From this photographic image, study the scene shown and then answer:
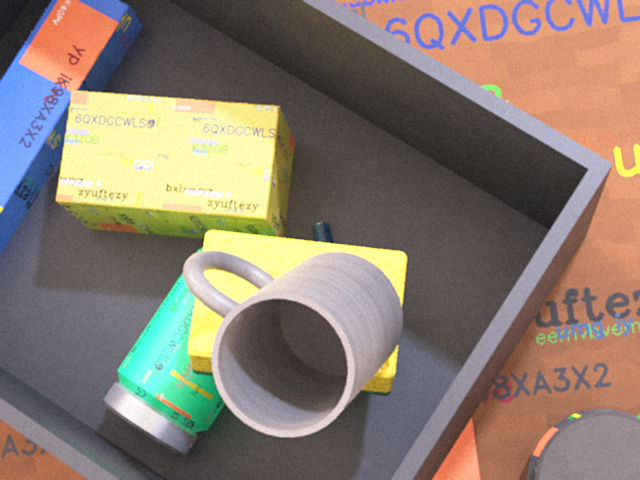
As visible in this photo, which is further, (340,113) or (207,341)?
(340,113)

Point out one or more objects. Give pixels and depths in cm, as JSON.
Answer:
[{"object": "mug", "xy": [292, 342], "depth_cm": 75.3}]

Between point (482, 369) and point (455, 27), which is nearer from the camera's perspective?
point (482, 369)

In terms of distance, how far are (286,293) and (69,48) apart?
0.300 meters

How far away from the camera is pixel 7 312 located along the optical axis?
0.888 metres

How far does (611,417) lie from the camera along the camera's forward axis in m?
0.702

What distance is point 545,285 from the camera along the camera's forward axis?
767 millimetres

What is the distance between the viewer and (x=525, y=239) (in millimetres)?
865

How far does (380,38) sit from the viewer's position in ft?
2.375

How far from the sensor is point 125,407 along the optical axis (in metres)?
0.811

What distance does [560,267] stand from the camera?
80.1 centimetres

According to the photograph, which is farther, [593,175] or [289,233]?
[289,233]

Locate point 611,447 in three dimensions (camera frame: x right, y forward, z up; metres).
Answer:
(0.138, 0.699, -0.099)

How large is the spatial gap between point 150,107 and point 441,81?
0.189 metres

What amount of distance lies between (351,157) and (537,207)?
0.398ft

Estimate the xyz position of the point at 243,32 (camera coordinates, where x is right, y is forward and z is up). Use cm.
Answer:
(-4.5, 87.4, 12.3)

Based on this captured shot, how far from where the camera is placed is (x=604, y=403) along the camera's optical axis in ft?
2.770

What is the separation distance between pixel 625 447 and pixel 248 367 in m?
0.183
